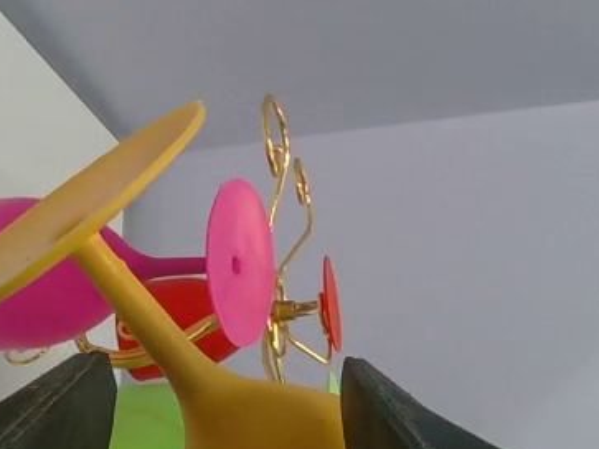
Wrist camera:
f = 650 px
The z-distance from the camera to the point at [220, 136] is 1052 millimeters.
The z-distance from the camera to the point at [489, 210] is 985 millimeters.
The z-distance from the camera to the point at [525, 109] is 1015 millimeters.
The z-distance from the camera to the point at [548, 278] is 948 millimeters.
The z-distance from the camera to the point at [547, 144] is 996 millimeters.
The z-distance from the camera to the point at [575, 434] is 890 millimeters.
